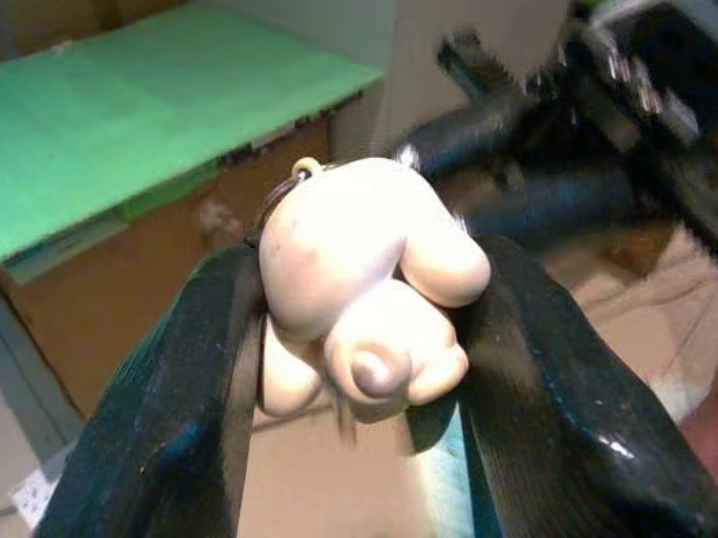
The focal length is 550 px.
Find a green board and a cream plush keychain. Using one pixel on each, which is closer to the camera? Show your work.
Green board: at (3, 154), depth: about 63.6 cm
Cream plush keychain: at (356, 322), depth: about 8.1 cm
Comparison: 8.1 < 63.6
Closer to the camera: cream plush keychain
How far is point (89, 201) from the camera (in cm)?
55.3
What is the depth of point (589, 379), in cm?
6.3
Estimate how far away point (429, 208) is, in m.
0.08
